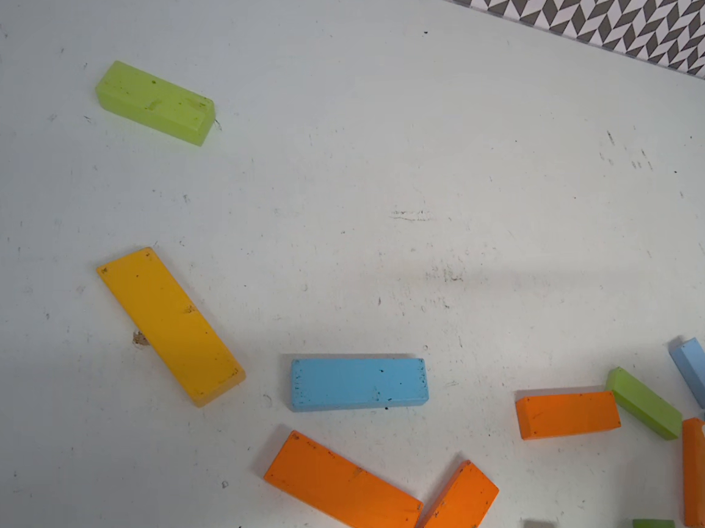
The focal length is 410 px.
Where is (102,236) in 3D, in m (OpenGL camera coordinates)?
(-0.146, 0.011, -0.292)

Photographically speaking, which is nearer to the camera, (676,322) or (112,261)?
(112,261)

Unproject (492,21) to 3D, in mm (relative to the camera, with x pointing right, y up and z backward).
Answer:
(185, 287, -545)

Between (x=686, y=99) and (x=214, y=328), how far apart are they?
2.488ft

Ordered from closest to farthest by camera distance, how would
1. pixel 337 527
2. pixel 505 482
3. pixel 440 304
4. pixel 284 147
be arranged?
pixel 337 527 < pixel 505 482 < pixel 440 304 < pixel 284 147

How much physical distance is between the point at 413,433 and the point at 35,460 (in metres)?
0.197

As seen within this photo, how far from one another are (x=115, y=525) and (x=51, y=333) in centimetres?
10.3

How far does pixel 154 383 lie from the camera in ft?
0.830

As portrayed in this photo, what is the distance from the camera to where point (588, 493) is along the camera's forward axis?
10.27 inches

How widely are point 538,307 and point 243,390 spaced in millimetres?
243

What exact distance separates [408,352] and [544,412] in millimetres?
110

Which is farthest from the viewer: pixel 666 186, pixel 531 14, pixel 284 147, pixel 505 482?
pixel 531 14

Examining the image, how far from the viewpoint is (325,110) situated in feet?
1.284

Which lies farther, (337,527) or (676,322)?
(676,322)

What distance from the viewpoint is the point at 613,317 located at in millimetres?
347

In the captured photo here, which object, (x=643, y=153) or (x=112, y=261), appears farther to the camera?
(x=643, y=153)

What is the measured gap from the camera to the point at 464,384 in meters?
0.287

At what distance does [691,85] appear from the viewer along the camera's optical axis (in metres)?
0.630

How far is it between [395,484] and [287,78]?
326 mm

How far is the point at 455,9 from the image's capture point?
533mm

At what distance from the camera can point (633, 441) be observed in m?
0.289

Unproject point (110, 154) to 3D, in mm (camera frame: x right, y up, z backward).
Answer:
(-153, 62, -323)

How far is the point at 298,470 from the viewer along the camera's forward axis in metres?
0.231
